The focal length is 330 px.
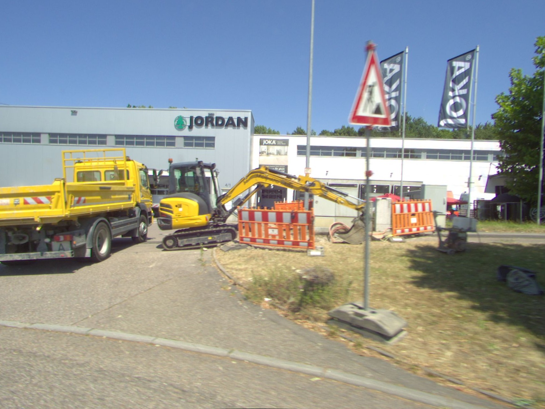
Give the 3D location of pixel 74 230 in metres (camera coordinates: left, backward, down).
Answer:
(4.60, -7.50, 0.58)

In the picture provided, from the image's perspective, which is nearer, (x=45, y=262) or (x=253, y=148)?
(x=45, y=262)

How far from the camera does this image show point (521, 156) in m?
17.1

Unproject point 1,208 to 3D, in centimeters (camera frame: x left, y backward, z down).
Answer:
(550, -650, 8)

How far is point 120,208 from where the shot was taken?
9.36 meters

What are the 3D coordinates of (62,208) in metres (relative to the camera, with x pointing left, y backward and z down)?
(4.26, -6.55, 0.08)

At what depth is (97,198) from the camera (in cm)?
797

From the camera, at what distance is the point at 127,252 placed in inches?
361

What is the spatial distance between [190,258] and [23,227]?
12.2 feet

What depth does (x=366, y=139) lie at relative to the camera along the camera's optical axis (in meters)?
40.3

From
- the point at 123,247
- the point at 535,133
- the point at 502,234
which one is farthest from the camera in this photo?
the point at 535,133

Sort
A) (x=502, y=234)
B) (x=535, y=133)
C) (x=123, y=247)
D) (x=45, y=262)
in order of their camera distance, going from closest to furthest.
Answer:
(x=45, y=262) → (x=123, y=247) → (x=502, y=234) → (x=535, y=133)

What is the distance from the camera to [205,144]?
3555 centimetres

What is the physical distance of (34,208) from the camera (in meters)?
6.55

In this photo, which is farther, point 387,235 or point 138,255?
point 387,235

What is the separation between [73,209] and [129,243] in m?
4.75

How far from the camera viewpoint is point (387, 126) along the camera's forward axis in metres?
4.03

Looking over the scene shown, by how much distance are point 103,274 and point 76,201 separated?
167 centimetres

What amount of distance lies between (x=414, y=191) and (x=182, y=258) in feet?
120

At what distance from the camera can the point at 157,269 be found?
7.13 meters

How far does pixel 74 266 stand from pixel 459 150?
1677 inches

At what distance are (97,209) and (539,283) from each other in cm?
863

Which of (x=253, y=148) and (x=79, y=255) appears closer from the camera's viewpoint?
(x=79, y=255)
